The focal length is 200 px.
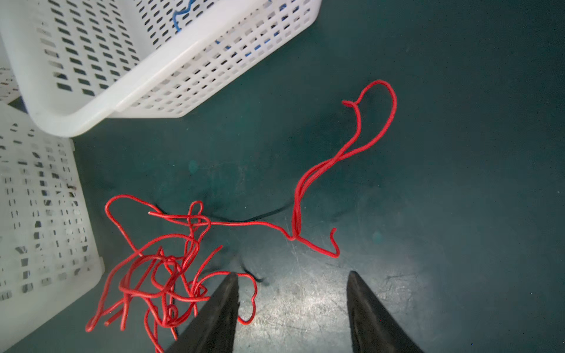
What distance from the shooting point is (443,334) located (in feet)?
0.558

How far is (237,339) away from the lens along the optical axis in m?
0.208

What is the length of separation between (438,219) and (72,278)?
0.364m

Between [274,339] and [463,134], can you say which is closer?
[463,134]

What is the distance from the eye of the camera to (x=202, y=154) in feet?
0.747

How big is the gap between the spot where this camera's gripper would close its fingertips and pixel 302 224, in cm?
10.6

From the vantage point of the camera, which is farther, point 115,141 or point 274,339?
point 115,141

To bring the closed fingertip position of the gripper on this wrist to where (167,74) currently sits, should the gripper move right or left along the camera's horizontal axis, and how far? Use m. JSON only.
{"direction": "left", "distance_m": 0.076}

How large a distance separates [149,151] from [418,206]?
300 millimetres

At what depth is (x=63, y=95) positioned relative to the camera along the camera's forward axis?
14.8cm

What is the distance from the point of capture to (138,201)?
0.792 feet

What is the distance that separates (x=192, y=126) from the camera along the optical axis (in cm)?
23.2

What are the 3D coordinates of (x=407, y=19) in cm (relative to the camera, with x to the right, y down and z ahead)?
(11.1, -13.6, 19.0)

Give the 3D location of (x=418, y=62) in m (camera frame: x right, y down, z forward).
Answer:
(0.119, -0.095, 0.186)

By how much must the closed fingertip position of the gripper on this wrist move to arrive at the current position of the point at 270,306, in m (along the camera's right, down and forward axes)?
(-0.021, 0.080, 0.108)

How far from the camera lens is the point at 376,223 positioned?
0.611ft

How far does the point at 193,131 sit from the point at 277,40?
132mm

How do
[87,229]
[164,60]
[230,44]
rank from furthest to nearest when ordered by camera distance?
[87,229] → [230,44] → [164,60]

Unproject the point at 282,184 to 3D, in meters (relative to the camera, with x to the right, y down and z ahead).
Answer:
(-0.009, 0.014, 0.206)

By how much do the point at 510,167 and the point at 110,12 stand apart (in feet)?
1.412

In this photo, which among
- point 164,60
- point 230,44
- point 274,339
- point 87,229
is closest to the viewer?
point 164,60

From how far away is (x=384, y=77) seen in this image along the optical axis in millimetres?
192

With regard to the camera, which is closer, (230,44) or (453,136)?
(230,44)

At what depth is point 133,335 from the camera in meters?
0.232

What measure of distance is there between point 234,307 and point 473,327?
0.669ft

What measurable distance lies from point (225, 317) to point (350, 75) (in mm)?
205

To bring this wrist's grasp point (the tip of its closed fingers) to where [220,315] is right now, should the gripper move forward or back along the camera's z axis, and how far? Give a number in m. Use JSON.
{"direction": "back", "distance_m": 0.022}
